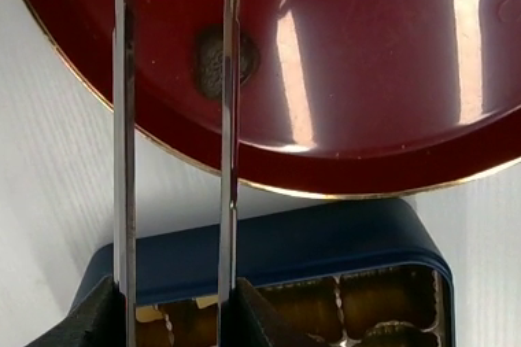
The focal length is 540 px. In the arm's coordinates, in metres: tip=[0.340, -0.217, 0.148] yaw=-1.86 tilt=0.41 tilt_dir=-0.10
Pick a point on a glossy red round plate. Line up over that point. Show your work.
Glossy red round plate: at (436, 34)
Where the gripper would land: (195, 156)
Offset right in the picture ~ 0.102 m
Offset up in the picture ~ 0.052 m
Picture right, in the arm's axes = (cos(yaw), sin(yaw)) = (cos(-1.86), sin(-1.86)) = (-0.285, -0.958)
Picture up, in the arm's axes = (-sin(yaw), cos(yaw)) = (0.958, -0.285)
Move = offset right * picture right + offset up * picture up = 0.102 * (-0.285, -0.958) + 0.052 * (0.958, -0.285) = (0.021, -0.113) m
New position = tip + move = (0.340, -0.217) + (0.021, -0.113) = (0.361, -0.330) m
Distance to move = sqrt(0.021**2 + (-0.113)**2) = 0.115 m
Lined up before the move (within 0.02 m)? 0.115 >= 0.02, so no
